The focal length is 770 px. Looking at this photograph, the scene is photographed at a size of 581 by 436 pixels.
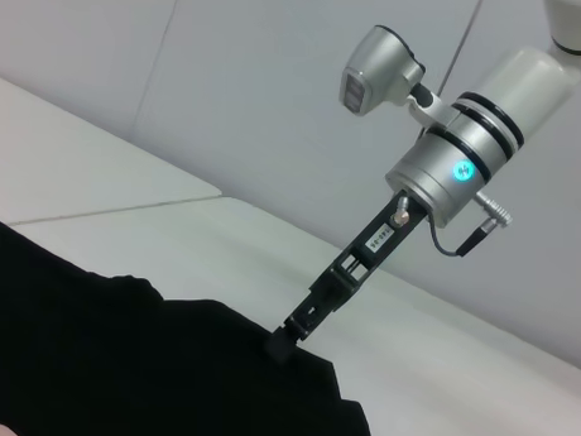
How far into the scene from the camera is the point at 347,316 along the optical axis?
715mm

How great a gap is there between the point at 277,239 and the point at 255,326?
11.40 inches

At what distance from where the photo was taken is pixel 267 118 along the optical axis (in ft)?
3.078

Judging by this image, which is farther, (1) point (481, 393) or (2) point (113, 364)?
(1) point (481, 393)

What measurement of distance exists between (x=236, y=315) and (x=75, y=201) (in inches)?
9.15

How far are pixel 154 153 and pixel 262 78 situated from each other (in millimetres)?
178

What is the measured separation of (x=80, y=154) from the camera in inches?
34.11

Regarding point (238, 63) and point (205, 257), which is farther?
point (238, 63)

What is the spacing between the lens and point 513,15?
83.9 cm

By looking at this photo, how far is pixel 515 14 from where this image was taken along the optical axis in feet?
2.751

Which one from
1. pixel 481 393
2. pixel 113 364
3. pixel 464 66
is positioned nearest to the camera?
pixel 113 364

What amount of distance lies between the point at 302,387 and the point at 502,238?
0.431 meters

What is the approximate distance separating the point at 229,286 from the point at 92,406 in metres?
0.266

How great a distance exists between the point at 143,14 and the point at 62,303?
574 millimetres

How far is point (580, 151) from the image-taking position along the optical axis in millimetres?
840

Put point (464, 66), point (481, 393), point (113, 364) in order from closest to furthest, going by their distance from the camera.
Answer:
point (113, 364), point (481, 393), point (464, 66)

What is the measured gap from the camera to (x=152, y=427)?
16.12 inches

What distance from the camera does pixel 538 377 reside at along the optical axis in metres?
0.769

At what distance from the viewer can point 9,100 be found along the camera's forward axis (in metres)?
0.968

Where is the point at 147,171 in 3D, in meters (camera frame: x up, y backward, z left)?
(0.056, -0.915, 0.172)

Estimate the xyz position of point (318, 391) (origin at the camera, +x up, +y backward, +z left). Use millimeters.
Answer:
(-117, -527, -19)

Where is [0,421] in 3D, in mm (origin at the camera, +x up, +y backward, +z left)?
(-98, -370, 140)

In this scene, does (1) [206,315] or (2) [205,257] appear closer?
(1) [206,315]
